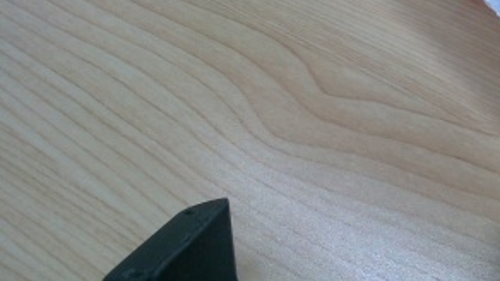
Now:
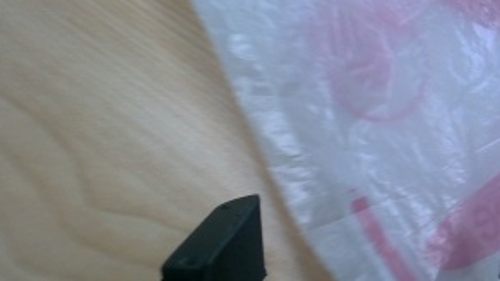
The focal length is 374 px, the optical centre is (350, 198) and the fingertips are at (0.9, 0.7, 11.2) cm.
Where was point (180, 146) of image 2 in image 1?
[391, 50]
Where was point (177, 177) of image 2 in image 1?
[394, 71]
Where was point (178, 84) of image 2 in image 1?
[379, 9]
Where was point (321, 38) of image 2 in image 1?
out of view
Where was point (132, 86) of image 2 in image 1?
[340, 11]
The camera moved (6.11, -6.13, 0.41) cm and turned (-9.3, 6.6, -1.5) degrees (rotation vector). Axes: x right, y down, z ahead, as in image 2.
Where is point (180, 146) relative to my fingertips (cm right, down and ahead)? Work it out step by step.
In image 1: (391, 50)
Lens distortion: small
With the camera's turn undone = (391, 50) rotated by (9.3, -6.6, 1.5) degrees = (354, -24)
Parallax in x = 354 − 180 = 174 px
Pixels from centre = 354 − 350 = 4 px
Depth = (focal length × move right − pixels from centre × move ahead) / parallax = (374 × 6.11 − 4 × 0.41) / 174 = (2285.14 − 1.64) / 174 = 2283.5 / 174 = 13.1 cm
Right of the camera = (x − centre x) × depth / focal length = (180 − 350) × 13.1 / 374 = -6.0 cm
Down from the camera = (y − centre y) × depth / focal length = (146 − 198) × 13.1 / 374 = -1.8 cm
Offset = (right, down, depth) − fingertips = (-6.0, -1.8, 13.1) − (0.9, 0.7, 11.2) = (-6.9, -2.5, 1.9) cm
Is that point where the fingertips would close? no
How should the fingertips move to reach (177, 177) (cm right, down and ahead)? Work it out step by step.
In image 1: (394, 71)
Lens distortion: small
With the camera's turn undone = (394, 71) rotated by (9.3, -6.6, 1.5) degrees = (357, 1)
Parallax in x = 357 − 177 = 180 px
Pixels from centre = 357 − 350 = 7 px
Depth = (focal length × move right − pixels from centre × move ahead) / parallax = (374 × 6.11 − 7 × 0.41) / 180 = (2285.14 − 2.87) / 180 = 2282.27 / 180 = 12.7 cm
Right of the camera = (x − centre x) × depth / focal length = (177 − 350) × 12.7 / 374 = -5.9 cm
Down from the camera = (y − centre y) × depth / focal length = (177 − 198) × 12.7 / 374 = -0.7 cm
Offset = (right, down, depth) − fingertips = (-5.9, -0.7, 12.7) − (0.9, 0.7, 11.2) = (-6.8, -1.4, 1.5) cm
Is that point where the fingertips would close? no
